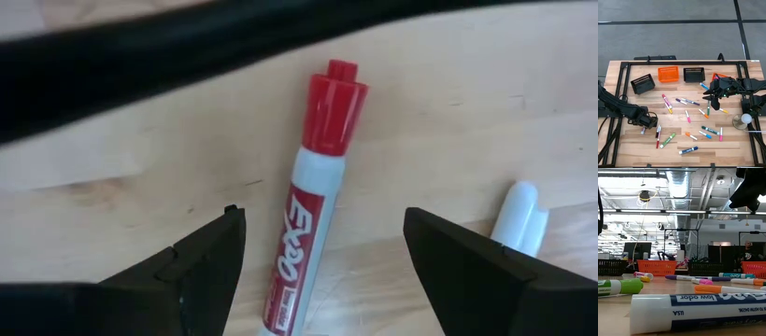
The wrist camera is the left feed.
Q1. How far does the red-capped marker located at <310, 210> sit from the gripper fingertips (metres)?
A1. I'd put it at 0.012m.

